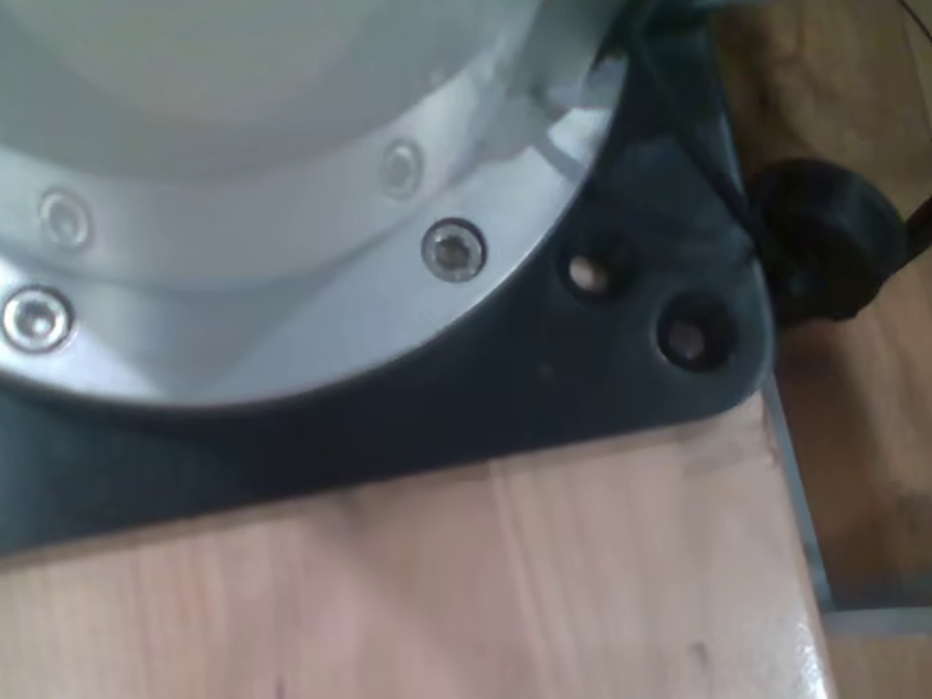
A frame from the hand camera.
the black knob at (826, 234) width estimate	20 millimeters
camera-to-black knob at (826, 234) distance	189 millimeters
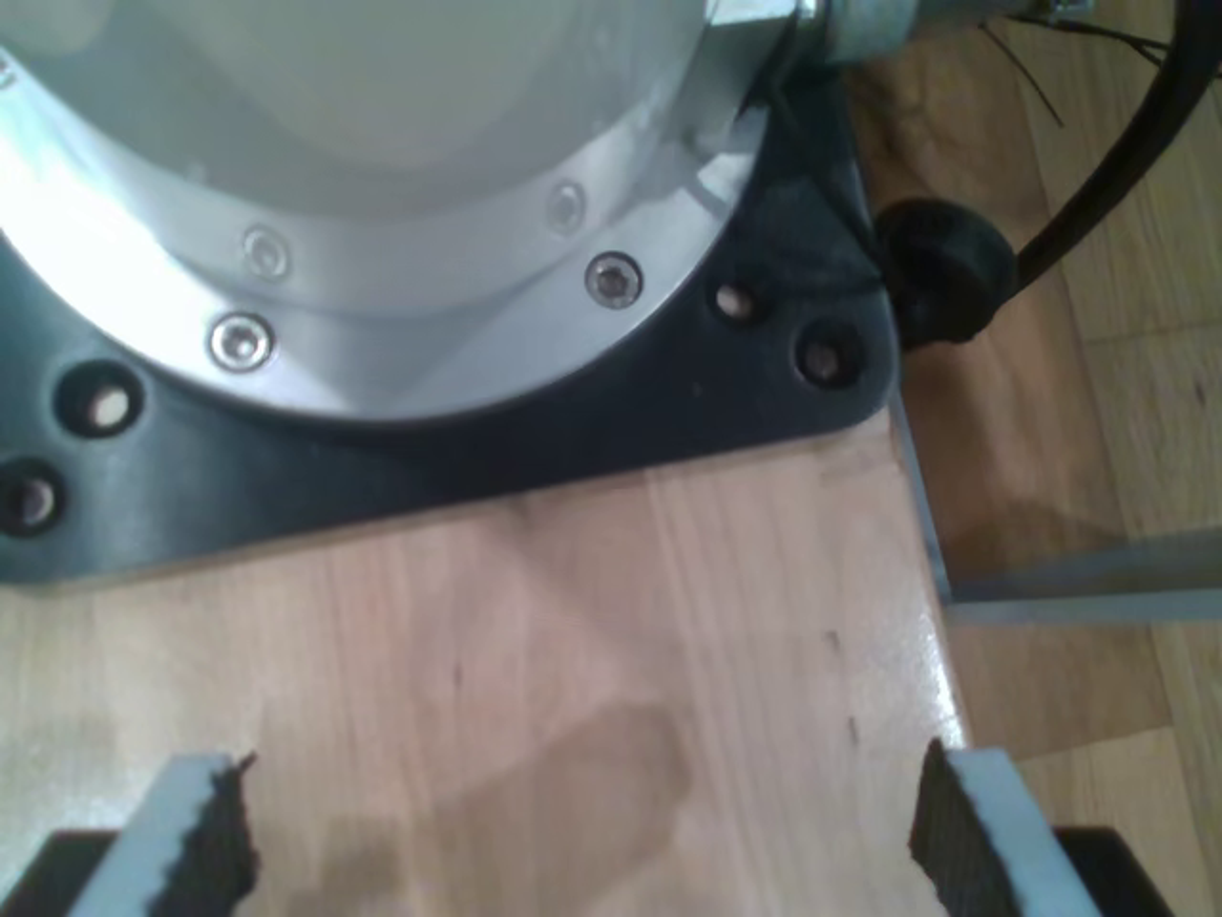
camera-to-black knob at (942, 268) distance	189 millimeters
